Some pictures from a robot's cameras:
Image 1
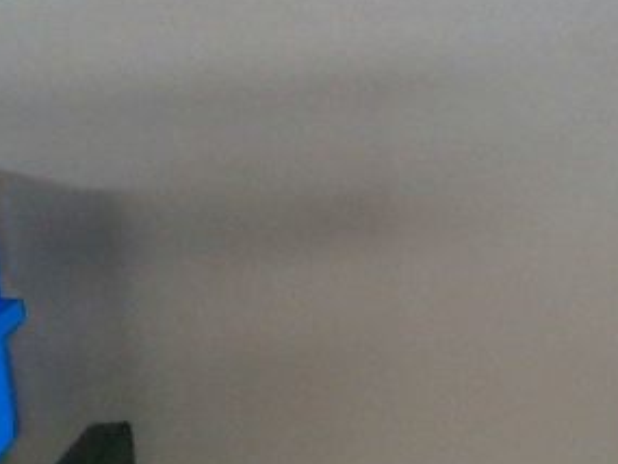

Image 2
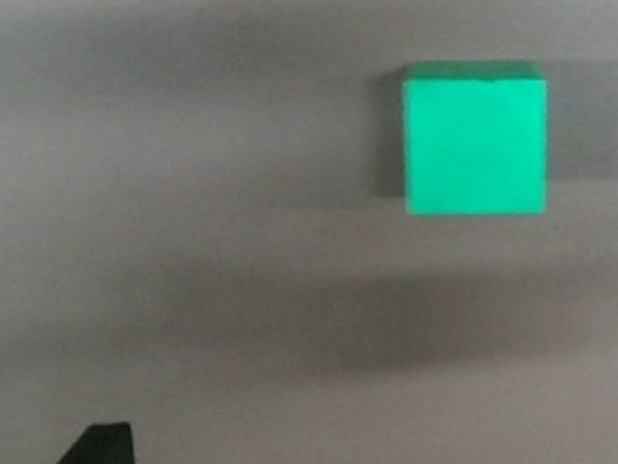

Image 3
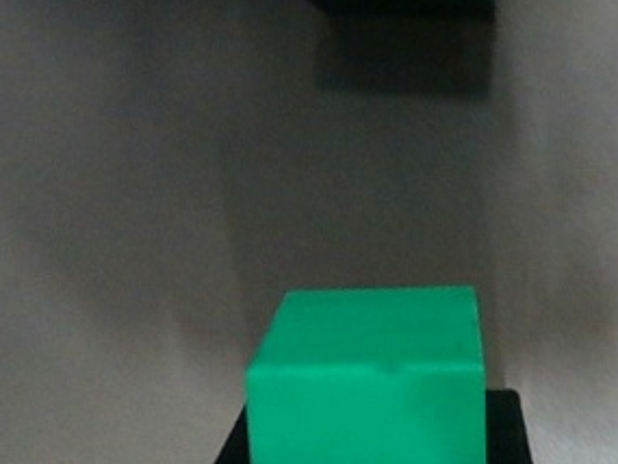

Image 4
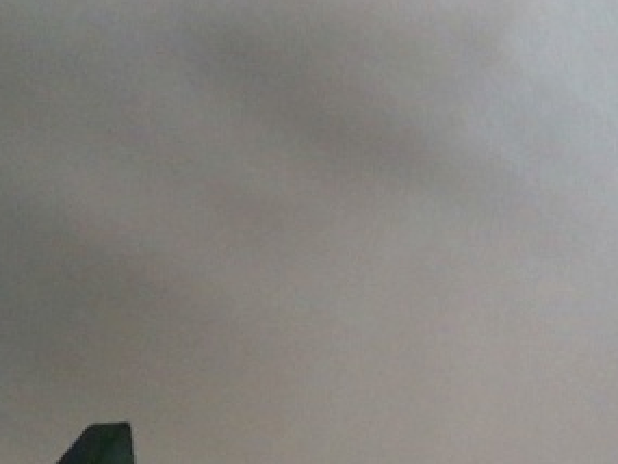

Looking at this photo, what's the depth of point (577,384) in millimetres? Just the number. 445
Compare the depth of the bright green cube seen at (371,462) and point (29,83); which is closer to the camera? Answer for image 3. bright green cube seen at (371,462)
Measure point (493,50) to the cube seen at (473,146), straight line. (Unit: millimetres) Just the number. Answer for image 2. 34
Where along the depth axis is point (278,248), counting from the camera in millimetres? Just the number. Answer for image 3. 178
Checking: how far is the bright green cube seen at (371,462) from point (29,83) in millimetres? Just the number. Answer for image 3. 110
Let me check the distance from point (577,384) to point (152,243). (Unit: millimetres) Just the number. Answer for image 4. 242
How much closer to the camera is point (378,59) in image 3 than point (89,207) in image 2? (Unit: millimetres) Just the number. 98
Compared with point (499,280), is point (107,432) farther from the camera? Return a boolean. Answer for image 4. False
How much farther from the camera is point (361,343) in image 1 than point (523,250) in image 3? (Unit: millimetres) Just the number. 529
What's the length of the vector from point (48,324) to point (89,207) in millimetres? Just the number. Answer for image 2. 42
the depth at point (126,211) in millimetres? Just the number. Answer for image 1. 695
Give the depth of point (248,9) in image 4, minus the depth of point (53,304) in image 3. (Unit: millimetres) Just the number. 247
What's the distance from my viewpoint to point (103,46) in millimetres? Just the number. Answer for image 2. 249
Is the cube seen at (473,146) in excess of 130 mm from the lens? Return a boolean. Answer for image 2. True
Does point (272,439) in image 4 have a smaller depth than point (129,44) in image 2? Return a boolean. False
